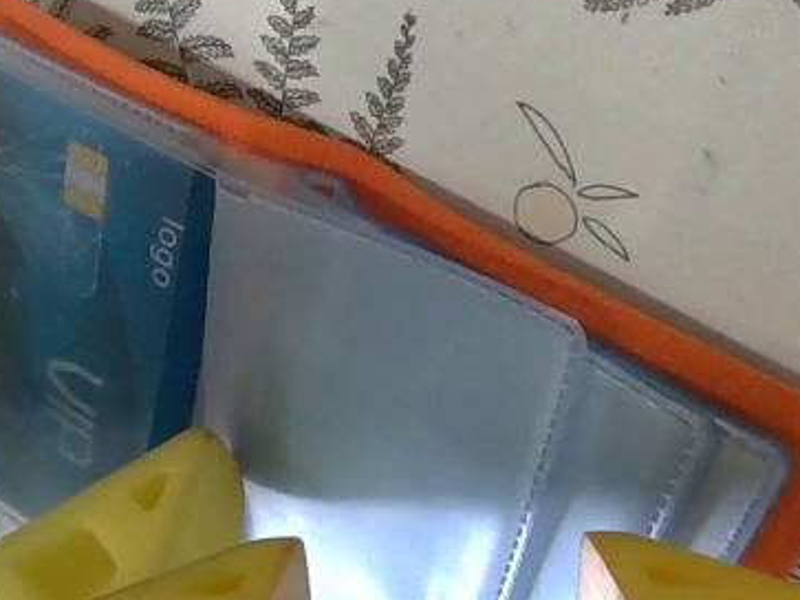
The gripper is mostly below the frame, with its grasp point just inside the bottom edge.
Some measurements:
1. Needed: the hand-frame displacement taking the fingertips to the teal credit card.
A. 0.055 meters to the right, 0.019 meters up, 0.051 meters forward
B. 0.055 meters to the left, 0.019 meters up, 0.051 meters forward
B
